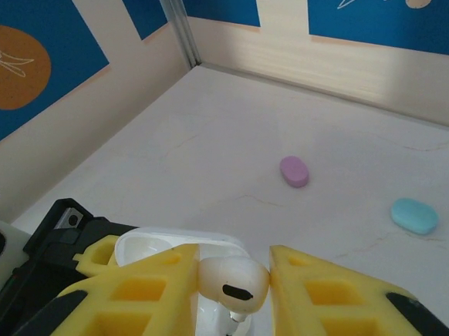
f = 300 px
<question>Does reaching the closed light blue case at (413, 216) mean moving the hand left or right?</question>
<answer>Right</answer>
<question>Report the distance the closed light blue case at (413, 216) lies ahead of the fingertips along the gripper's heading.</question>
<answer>Around 276 mm</answer>
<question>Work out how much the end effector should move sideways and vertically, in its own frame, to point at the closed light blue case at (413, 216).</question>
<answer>258 mm right, then 204 mm down</answer>
